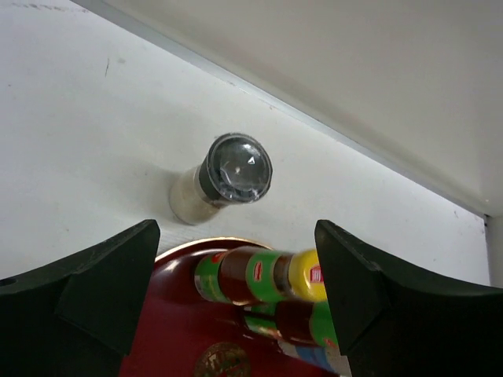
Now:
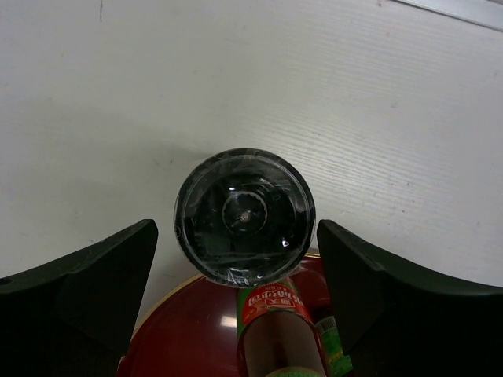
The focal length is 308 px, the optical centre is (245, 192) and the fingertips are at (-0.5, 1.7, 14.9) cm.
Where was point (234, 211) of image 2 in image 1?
[231, 167]
